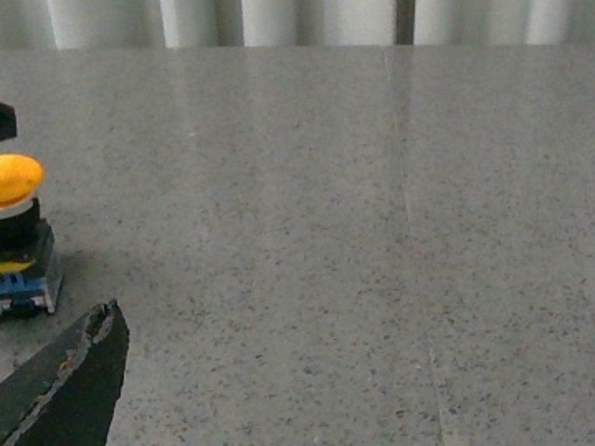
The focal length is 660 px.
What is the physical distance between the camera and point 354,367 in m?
0.305

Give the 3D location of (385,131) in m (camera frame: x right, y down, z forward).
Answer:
(0.068, -0.071, 0.501)

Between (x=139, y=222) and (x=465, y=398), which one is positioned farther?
(x=139, y=222)

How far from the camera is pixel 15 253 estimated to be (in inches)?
12.78

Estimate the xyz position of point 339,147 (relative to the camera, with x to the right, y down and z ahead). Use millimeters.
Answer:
(31, -56, 482)

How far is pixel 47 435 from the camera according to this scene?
7.9 cm

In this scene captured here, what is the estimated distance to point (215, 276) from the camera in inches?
14.26

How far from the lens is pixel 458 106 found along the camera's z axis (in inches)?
21.08

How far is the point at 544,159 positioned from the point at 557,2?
269 millimetres

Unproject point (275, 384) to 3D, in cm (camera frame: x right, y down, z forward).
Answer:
(-1.0, 7.1, 30.0)

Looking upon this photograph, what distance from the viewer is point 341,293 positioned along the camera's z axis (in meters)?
0.349

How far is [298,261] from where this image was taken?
1.216 ft

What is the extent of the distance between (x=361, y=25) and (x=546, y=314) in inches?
16.75

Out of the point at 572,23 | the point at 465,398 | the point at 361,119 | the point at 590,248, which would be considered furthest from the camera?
the point at 572,23

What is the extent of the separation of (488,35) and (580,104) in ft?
0.612

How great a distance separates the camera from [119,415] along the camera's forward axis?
0.289 m

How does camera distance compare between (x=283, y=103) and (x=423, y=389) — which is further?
(x=283, y=103)

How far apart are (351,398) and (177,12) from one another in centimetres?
50.0

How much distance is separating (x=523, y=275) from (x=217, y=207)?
188 millimetres

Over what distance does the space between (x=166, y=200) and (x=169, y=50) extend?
29.9cm

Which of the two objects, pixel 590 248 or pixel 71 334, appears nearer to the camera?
pixel 71 334

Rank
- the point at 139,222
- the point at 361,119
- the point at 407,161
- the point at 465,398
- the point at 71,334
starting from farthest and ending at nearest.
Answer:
the point at 361,119, the point at 407,161, the point at 139,222, the point at 465,398, the point at 71,334

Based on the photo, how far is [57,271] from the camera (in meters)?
0.355
